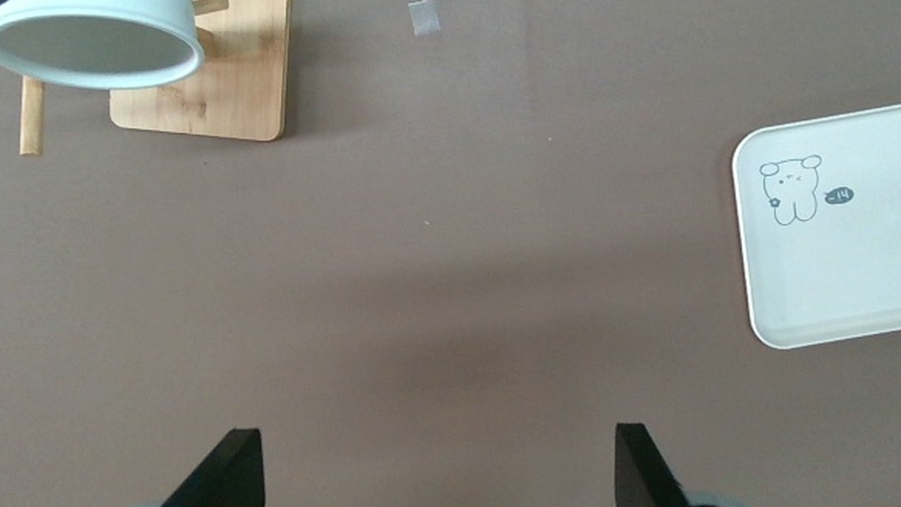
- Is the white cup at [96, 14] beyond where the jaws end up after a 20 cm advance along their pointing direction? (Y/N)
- N
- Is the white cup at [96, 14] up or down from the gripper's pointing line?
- up
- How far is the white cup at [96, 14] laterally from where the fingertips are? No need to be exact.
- left 16 cm
